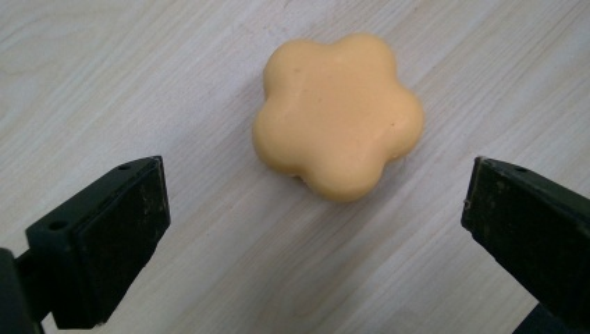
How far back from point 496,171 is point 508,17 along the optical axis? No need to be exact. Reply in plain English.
Subtracting the depth of point 496,171 from that of point 508,17 gives 3 in.

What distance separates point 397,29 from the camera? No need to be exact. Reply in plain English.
Relative to the camera, point 397,29 sits at a depth of 6 in.

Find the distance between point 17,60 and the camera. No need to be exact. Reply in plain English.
Point 17,60 is at a depth of 6 in.

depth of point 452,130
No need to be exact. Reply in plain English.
Relative to the camera, point 452,130 sits at a depth of 6 in.

